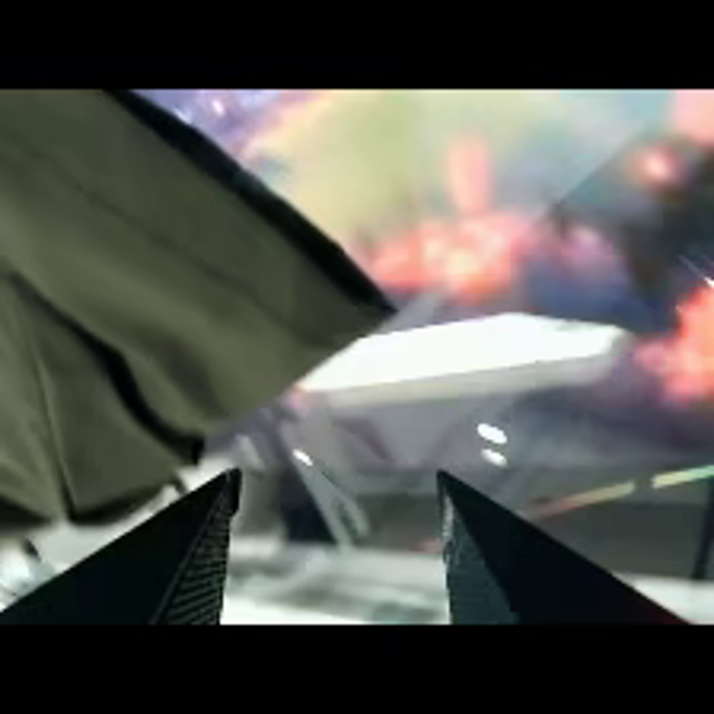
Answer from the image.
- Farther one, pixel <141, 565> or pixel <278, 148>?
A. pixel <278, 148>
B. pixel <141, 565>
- A
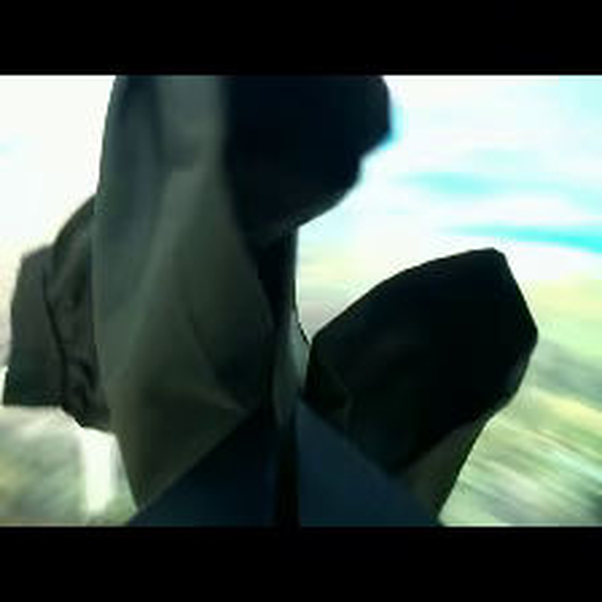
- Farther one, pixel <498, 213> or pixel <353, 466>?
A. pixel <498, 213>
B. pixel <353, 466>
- A
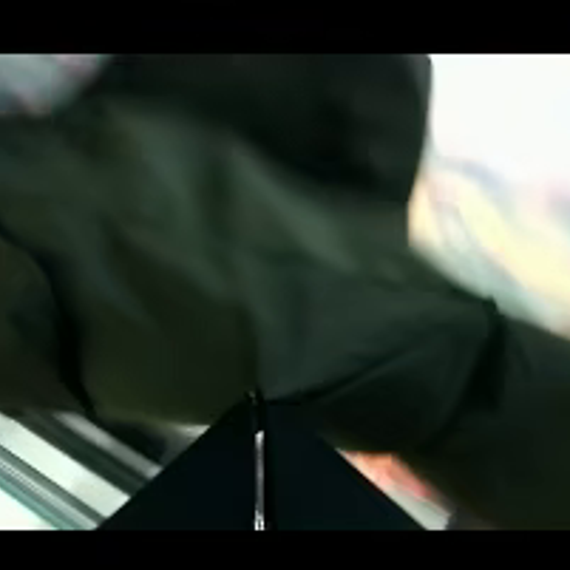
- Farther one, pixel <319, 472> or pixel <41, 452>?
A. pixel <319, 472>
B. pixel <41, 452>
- B
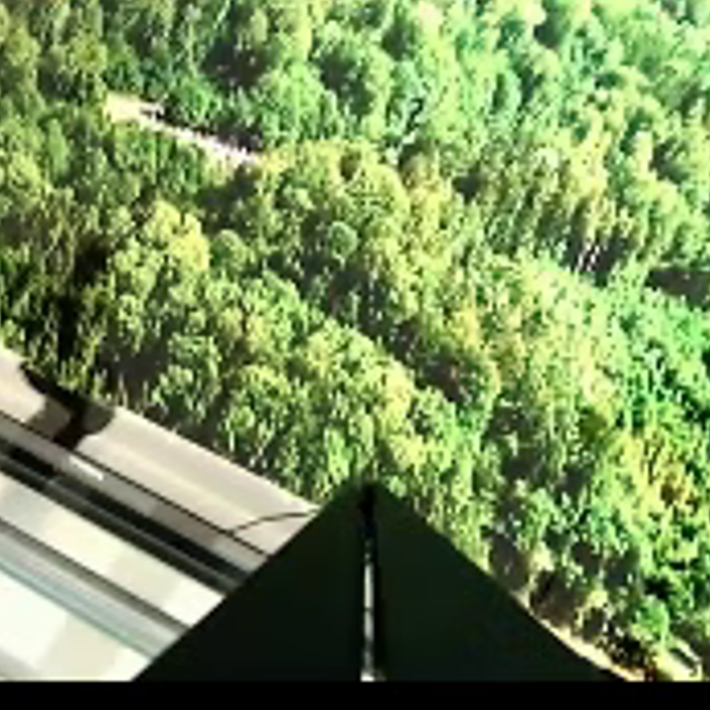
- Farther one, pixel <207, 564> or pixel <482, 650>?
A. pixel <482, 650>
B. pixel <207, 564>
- B
